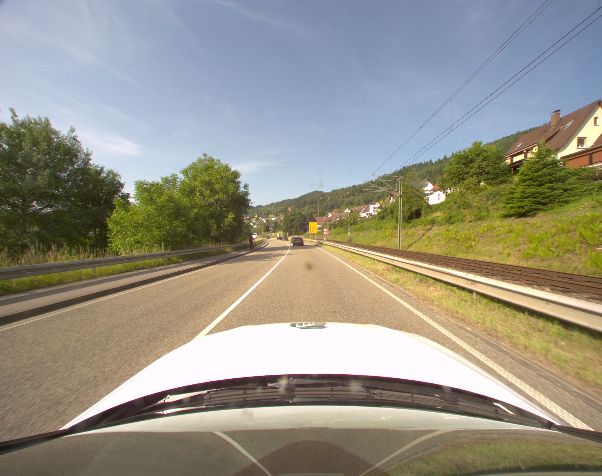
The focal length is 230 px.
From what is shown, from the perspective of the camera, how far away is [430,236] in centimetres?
2407

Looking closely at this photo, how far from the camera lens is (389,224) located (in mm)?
43289

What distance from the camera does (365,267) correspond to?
33.0 ft

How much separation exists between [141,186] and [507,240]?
2252 centimetres

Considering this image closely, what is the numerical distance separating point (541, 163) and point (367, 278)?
54.4ft

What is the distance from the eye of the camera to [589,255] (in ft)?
30.3

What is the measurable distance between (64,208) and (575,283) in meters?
31.0

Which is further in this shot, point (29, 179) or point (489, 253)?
point (29, 179)

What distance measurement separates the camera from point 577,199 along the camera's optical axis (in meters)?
13.9

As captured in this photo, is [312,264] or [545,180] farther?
[545,180]

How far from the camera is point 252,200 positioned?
1178 inches

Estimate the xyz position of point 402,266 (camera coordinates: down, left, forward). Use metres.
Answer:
(1.01, -3.39, 7.88)

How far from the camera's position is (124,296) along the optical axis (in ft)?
19.4

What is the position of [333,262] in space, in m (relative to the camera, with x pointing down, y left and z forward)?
(1.40, -1.54, 12.30)

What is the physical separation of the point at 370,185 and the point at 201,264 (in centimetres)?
1765

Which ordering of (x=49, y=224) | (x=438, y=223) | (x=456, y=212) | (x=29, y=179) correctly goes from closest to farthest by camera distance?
1. (x=29, y=179)
2. (x=49, y=224)
3. (x=456, y=212)
4. (x=438, y=223)

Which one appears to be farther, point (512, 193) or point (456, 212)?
point (456, 212)

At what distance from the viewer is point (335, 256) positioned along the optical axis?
15.6 metres

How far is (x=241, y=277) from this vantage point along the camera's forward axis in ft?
27.7

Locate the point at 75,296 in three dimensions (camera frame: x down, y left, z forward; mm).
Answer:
(1523, 5875, 5765)

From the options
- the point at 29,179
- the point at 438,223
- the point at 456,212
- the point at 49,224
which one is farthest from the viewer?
the point at 438,223

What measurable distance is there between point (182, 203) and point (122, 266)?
8.06 meters

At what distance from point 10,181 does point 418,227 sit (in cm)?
4109
